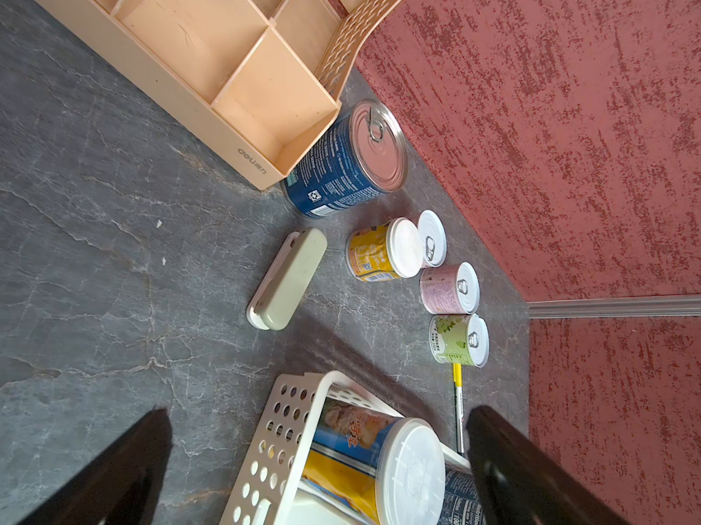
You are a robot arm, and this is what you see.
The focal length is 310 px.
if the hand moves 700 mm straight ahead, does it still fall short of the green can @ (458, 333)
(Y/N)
N
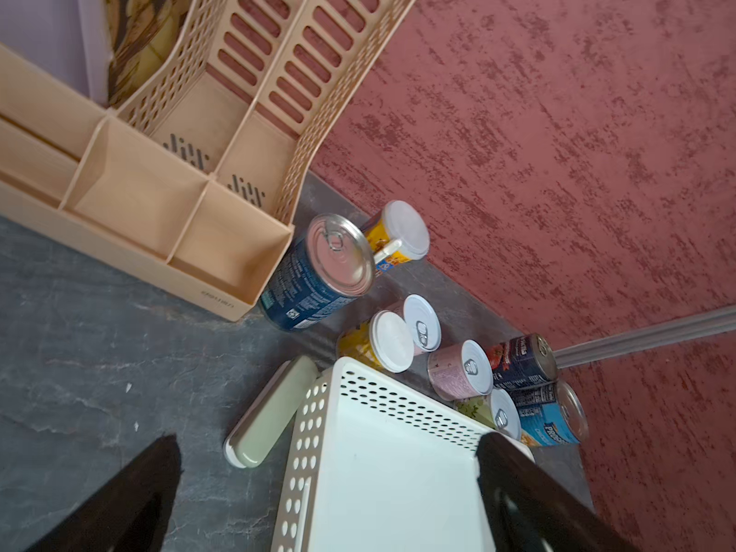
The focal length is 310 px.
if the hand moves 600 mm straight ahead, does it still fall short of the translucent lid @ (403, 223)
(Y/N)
N
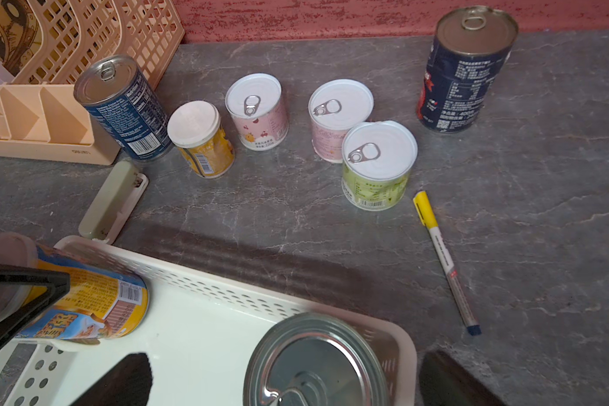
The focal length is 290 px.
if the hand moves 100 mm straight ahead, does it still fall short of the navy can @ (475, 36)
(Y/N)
Y
